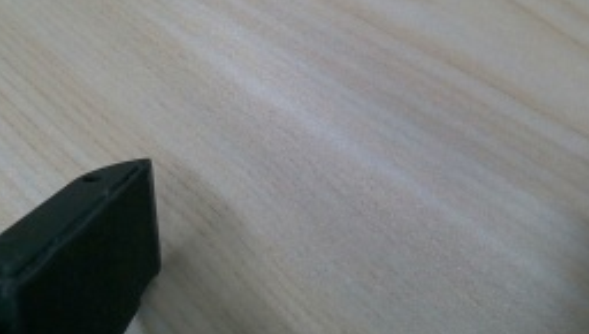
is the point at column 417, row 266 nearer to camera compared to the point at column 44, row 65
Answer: yes
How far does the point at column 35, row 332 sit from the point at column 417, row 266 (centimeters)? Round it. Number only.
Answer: 7
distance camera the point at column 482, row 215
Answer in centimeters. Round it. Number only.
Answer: 10
